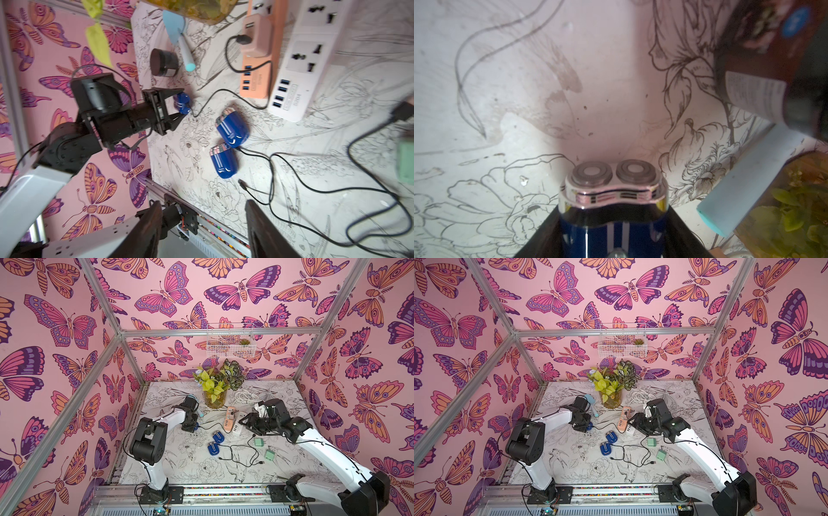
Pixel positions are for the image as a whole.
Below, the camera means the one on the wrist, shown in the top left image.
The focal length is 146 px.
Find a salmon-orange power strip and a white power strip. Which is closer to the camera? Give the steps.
Salmon-orange power strip: at (259, 74), depth ≈ 23.0 cm
White power strip: at (302, 74), depth ≈ 18.9 cm
Compare the depths: 18.9 < 23.0
Closer to the camera: white power strip
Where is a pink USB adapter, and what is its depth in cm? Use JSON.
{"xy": [257, 35], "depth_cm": 18.1}
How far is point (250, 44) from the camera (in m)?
0.187
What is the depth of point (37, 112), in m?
0.525
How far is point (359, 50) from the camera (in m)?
0.171
